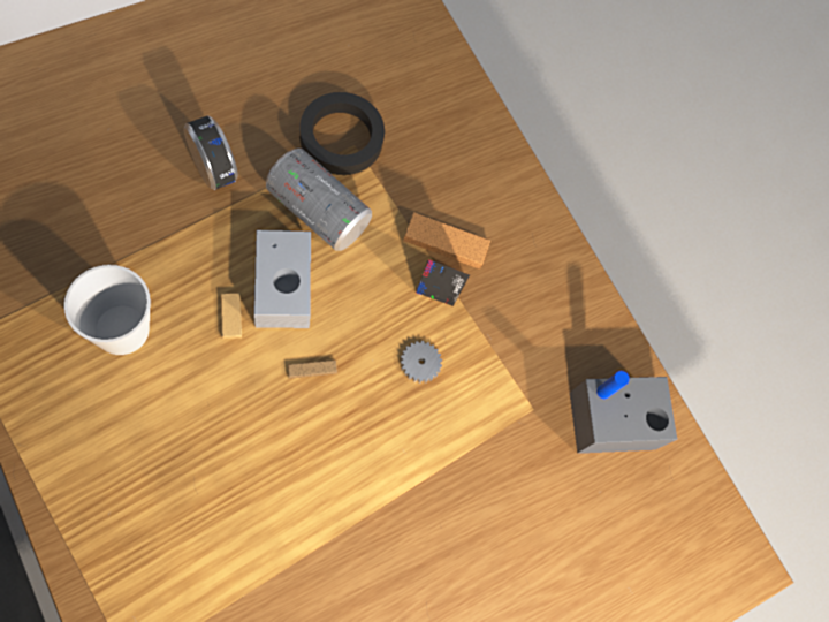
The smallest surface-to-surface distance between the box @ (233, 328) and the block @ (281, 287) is 16 mm.
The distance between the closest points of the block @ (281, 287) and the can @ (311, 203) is 9 mm.
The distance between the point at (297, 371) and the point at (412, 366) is 136 mm.
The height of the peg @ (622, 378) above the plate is 60 mm.
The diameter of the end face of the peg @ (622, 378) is 16 mm.
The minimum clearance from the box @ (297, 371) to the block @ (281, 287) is 45 mm.
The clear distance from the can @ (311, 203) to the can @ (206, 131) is 34 mm.
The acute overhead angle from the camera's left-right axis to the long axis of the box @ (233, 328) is 84°.
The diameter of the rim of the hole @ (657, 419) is 28 mm.
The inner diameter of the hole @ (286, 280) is 32 mm.
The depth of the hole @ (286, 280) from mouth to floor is 34 mm.
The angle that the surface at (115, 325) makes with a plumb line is 90°.
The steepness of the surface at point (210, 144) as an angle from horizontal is 16°.
